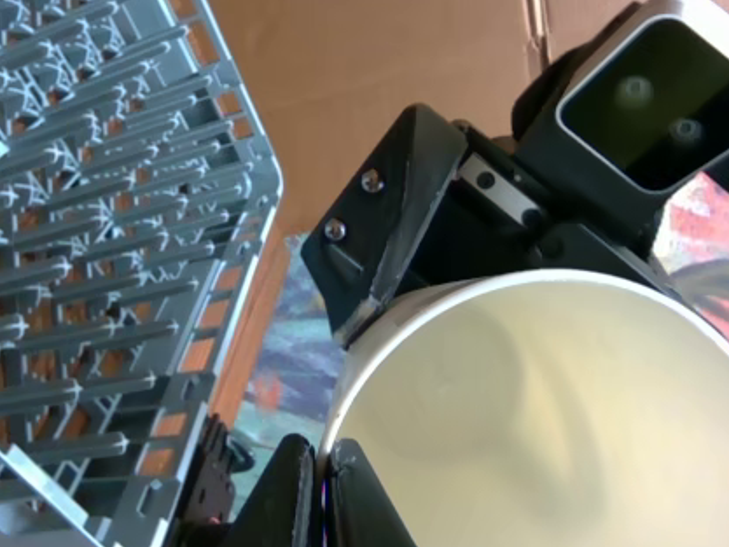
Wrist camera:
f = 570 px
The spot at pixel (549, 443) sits 125 mm from the camera.
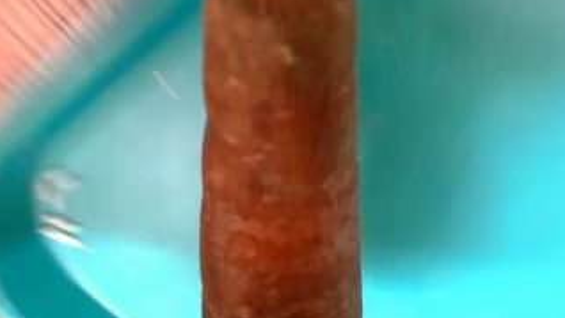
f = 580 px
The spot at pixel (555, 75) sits 120 mm from the camera.
